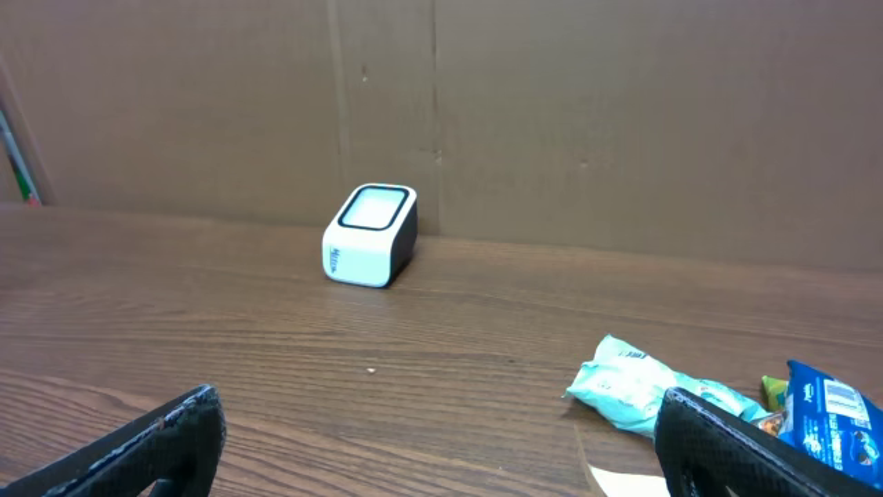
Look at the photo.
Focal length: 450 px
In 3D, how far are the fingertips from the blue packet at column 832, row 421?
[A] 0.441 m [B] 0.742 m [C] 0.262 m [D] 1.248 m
C
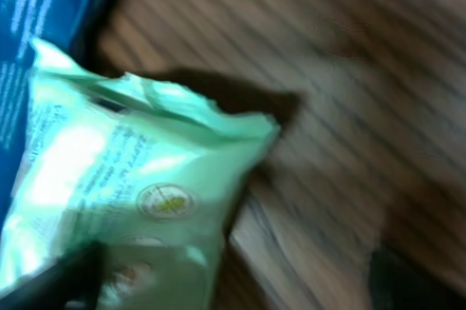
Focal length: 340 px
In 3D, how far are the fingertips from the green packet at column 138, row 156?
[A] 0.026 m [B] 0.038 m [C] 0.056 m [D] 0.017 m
B
